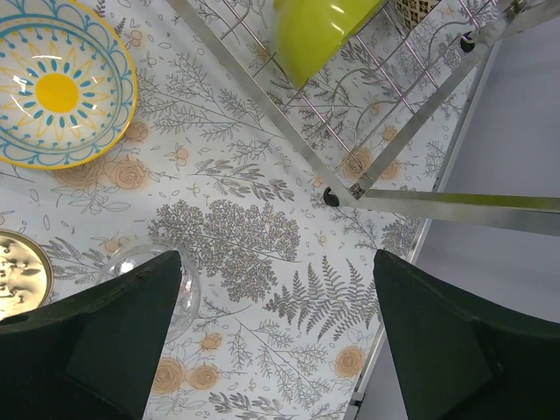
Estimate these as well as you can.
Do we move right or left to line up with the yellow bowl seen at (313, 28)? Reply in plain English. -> Horizontally, the yellow bowl seen at (313, 28) is offset from the gripper to the right.
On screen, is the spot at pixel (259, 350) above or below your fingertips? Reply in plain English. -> In the picture, the spot at pixel (259, 350) is below the fingertips.
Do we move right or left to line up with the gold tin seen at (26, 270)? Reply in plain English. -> Horizontally, the gold tin seen at (26, 270) is offset from the gripper to the left.
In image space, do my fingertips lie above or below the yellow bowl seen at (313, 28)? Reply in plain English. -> In the image, the fingertips are below the yellow bowl seen at (313, 28).
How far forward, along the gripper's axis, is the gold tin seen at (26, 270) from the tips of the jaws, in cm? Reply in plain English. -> Only counting the approach direction, the gold tin seen at (26, 270) is forward of the fingertip plane by 6 centimetres.
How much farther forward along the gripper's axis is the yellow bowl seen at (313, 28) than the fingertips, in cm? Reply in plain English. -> The fingertips would come level with the yellow bowl seen at (313, 28) after a forward move of 17 centimetres.
